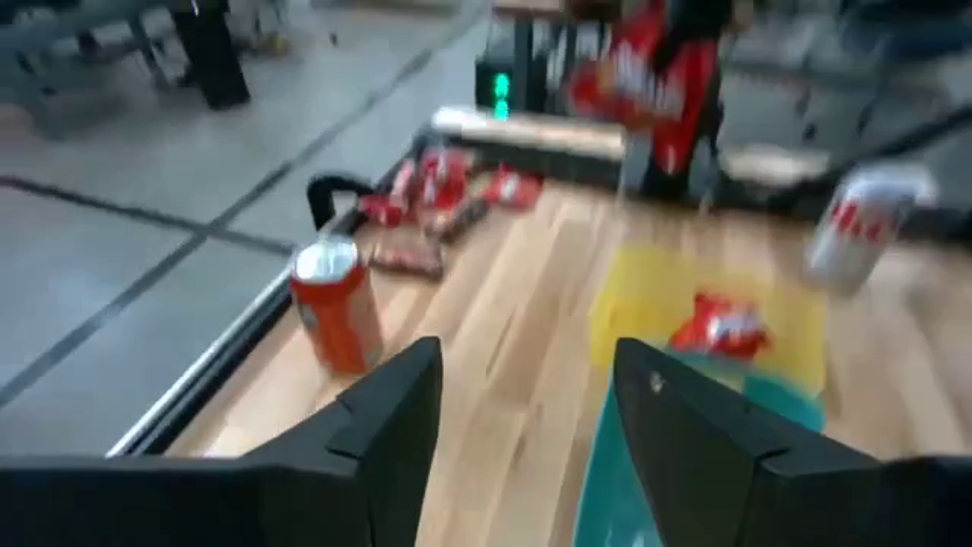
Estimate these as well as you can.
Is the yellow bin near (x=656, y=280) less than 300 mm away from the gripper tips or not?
No

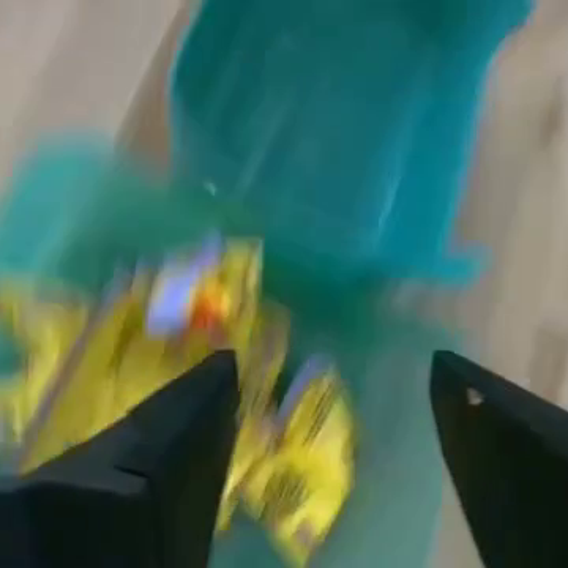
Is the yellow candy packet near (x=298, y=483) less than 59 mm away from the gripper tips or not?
No

